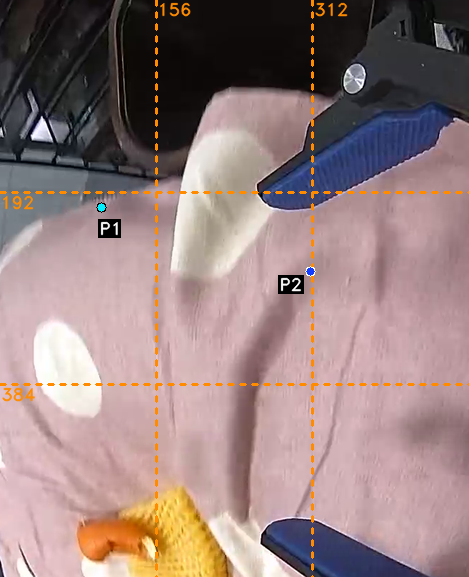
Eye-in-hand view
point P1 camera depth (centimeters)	33
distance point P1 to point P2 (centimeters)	22
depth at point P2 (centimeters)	16
